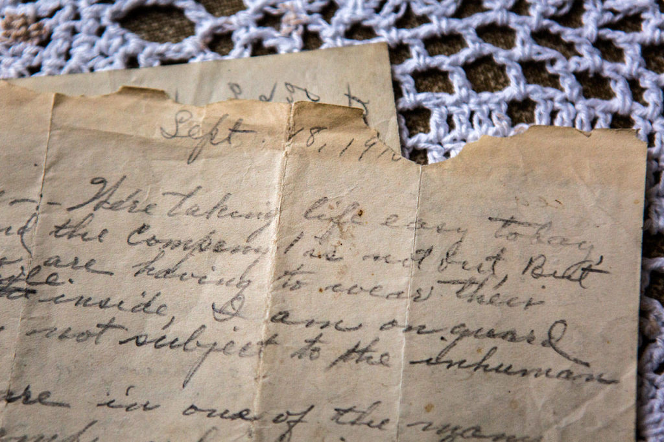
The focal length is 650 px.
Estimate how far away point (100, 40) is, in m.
0.164
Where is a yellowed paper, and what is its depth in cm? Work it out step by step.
Location: (260, 83)
Edge pixels: (8, 80), (390, 83)
Apparent size = √((390 - 8)² + (83 - 80)²) = 382 px
Actual size ≈ 9.5 cm
Distance from the camera = focal length · actual size / apparent size = 650 · 9.5 / 382 = 16.2 cm
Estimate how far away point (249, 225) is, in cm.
15.1
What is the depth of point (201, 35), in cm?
16.5
